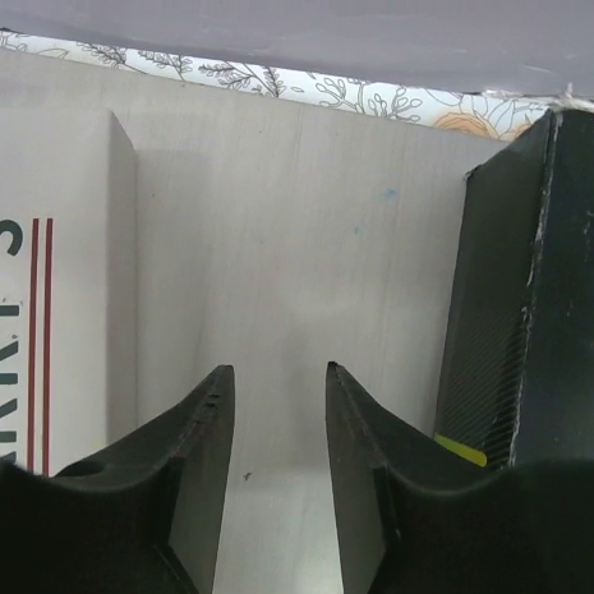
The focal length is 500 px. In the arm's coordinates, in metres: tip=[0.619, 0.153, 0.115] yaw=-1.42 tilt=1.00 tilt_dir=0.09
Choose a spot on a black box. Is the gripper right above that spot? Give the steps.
Black box: pixel (569, 358)
Going straight down, the gripper lands at: (273, 376)
Error right in the image ≈ 0.076 m
Error up in the image ≈ 0.005 m
Image right, in the arm's axes = (cos(yaw), sin(yaw)) = (cos(-1.42), sin(-1.42)) = (0.150, -0.989)
Image up, in the arm's axes = (-sin(yaw), cos(yaw)) = (0.989, 0.150)
Move = error right × image right + error up × image up = 0.076 × (0.150, -0.989) + 0.005 × (0.989, 0.150) = (0.016, -0.074) m
Target = tip + move = (0.619, 0.153) + (0.016, -0.074) = (0.635, 0.079) m
Length of the move = √(0.016² + (-0.074)²) = 0.076 m
Lined up (within 0.02 m)? 0.076 ≥ 0.02, so no
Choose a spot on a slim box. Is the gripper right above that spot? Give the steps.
Slim box: pixel (21, 305)
Going straight down, the gripper lands at: (273, 376)
Error right in the image ≈ -0.073 m
Error up in the image ≈ 0.020 m
Image right, in the arm's axes = (cos(yaw), sin(yaw)) = (cos(-1.42), sin(-1.42)) = (0.150, -0.989)
Image up, in the arm's axes = (-sin(yaw), cos(yaw)) = (0.989, 0.150)
Move = error right × image right + error up × image up = -0.073 × (0.150, -0.989) + 0.020 × (0.989, 0.150) = (0.009, 0.075) m
Target = tip + move = (0.619, 0.153) + (0.009, 0.075) = (0.628, 0.228) m
Length of the move = √(0.009² + 0.075²) = 0.076 m
Lined up (within 0.02 m)? 0.076 ≥ 0.02, so no
